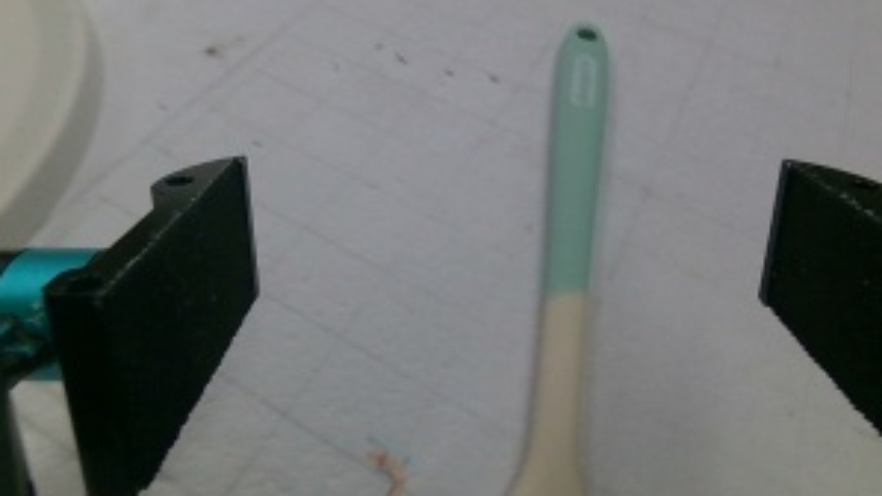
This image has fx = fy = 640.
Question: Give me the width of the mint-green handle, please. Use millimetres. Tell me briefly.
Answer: The breadth of the mint-green handle is about 13 mm.

